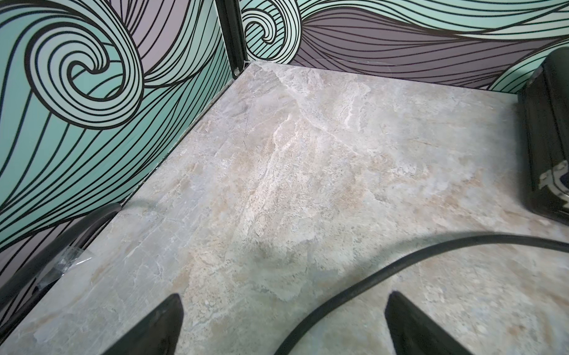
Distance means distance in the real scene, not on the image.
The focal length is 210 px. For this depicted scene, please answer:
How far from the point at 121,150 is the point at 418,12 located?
45.0cm

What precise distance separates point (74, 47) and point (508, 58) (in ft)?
1.788

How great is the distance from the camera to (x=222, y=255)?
18.3 centimetres

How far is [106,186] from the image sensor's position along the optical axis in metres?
0.255

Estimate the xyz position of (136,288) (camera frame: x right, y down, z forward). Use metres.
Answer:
(-0.122, 0.086, 0.172)

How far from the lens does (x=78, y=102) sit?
21.3 centimetres

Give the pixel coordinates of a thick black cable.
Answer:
(442,244)

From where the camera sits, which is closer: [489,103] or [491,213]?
[491,213]

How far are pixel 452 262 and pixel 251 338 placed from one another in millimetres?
167

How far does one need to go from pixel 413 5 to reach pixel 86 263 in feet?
1.616

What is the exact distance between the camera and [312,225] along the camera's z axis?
0.641 feet

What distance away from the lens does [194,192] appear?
226 mm

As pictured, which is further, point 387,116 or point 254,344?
point 387,116

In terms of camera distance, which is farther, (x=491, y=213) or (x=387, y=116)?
(x=387, y=116)

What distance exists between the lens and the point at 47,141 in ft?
0.649

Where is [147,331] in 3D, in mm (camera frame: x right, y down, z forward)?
(-47, 49, 71)

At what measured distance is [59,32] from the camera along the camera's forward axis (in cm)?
19.0

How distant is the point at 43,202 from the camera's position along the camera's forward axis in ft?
0.671
